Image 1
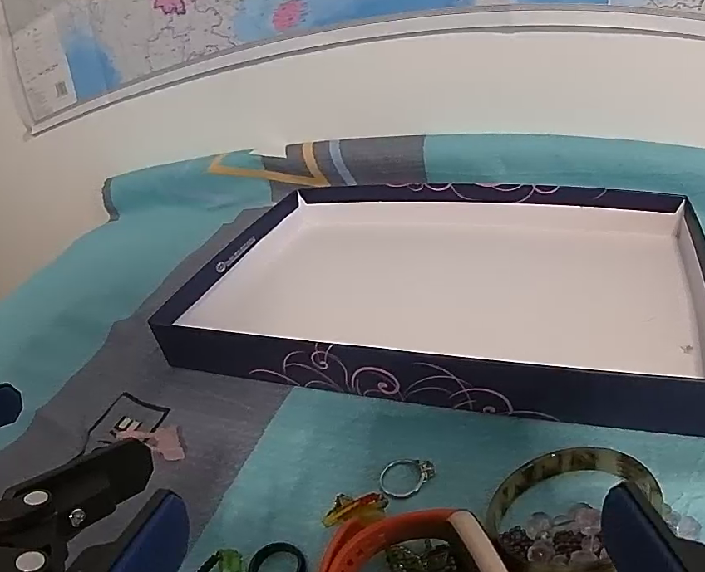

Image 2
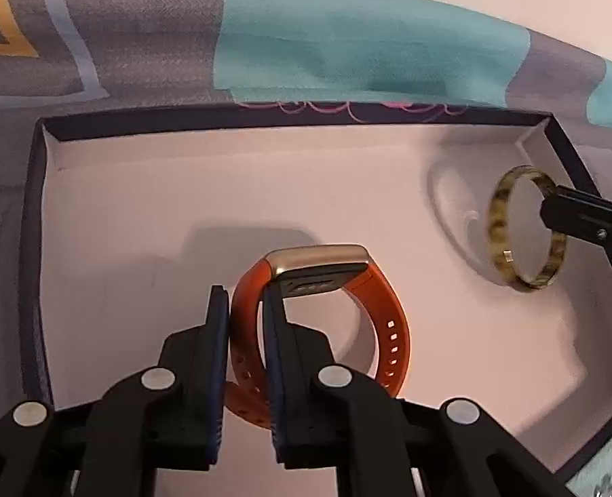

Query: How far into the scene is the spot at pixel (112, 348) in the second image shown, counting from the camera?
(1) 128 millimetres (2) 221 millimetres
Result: 1
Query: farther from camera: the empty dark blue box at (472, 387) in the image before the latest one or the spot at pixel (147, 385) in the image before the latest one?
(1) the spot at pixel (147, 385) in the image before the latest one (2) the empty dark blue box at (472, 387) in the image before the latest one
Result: 1
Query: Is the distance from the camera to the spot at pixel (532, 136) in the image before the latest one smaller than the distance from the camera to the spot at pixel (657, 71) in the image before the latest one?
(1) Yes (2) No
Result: 2
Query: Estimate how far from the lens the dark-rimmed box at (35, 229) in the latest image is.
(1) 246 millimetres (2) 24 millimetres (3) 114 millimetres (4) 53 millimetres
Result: 3
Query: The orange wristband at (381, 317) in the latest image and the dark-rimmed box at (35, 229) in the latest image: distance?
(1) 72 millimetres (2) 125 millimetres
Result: 2
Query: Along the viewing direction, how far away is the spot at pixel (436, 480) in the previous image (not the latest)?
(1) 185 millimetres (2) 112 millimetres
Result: 1
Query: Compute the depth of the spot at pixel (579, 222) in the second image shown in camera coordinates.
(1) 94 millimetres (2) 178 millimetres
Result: 2
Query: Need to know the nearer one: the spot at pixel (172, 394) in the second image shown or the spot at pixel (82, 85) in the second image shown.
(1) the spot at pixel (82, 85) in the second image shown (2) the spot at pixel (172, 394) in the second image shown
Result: 2
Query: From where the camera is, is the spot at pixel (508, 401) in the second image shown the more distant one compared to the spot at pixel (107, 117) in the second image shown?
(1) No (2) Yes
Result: 2
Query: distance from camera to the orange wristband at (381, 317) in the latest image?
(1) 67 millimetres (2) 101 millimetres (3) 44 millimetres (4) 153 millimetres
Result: 4
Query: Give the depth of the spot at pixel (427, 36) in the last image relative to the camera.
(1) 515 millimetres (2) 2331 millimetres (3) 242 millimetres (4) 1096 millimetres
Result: 3
